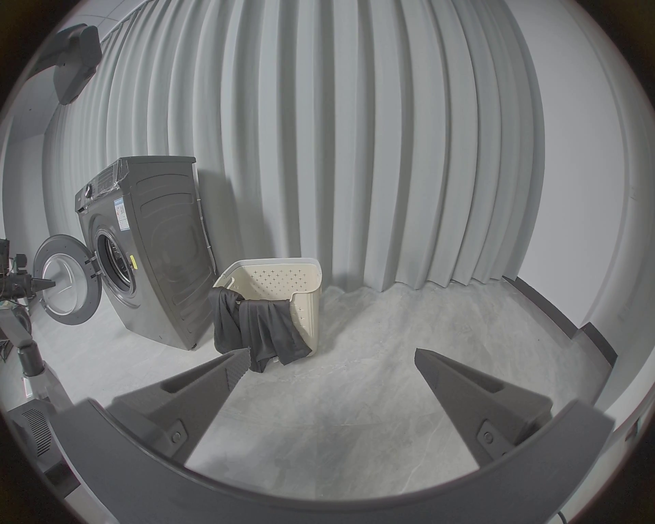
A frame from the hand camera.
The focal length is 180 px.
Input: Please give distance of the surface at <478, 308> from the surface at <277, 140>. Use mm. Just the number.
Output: 1495
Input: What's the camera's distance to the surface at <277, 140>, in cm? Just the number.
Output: 71.3
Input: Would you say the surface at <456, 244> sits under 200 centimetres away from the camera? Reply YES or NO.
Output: YES
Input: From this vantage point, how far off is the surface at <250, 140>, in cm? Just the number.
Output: 75.9
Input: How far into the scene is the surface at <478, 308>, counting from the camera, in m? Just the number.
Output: 0.904
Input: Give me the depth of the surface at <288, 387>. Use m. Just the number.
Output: 0.565
